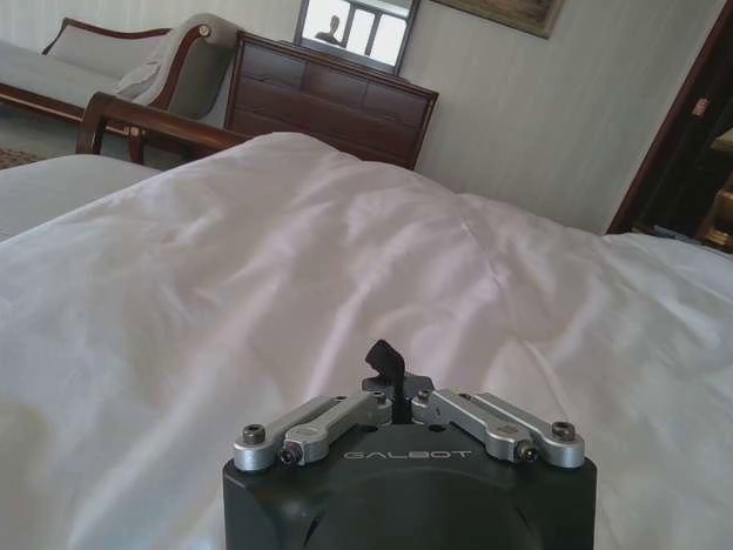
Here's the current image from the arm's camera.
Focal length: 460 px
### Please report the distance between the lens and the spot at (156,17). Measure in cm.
292.2

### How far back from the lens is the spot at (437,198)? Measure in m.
1.041

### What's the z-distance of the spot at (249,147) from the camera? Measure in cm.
91.1

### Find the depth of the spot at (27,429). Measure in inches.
8.5

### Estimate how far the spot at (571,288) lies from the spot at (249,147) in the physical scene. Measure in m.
0.643

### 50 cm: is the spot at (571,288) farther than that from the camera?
Yes.

